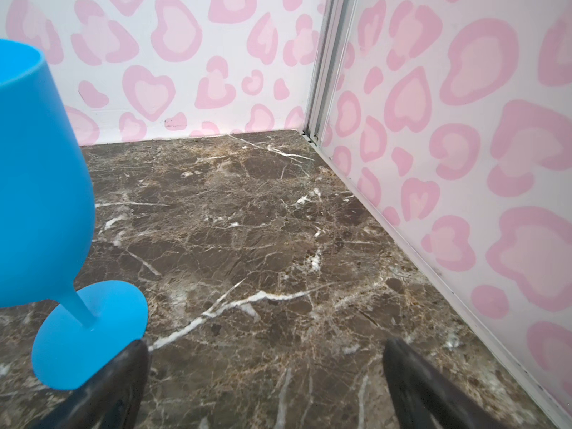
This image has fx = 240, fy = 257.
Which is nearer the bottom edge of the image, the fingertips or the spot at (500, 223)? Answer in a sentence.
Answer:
The fingertips are closer to the bottom edge than the spot at (500, 223).
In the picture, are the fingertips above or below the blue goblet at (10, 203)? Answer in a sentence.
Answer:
The fingertips appear below the blue goblet at (10, 203) in the picture.
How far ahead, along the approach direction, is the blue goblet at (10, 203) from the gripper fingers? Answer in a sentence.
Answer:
The axial distance from the jaws to the blue goblet at (10, 203) is 10 millimeters.
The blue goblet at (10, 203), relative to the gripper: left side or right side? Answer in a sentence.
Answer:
Horizontally, the blue goblet at (10, 203) is offset from the gripper to the left.
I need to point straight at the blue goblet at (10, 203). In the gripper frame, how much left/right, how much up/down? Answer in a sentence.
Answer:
The sideways and vertical offset from the gripper's axis to the blue goblet at (10, 203) is 80 millimeters to the left and 56 millimeters up.
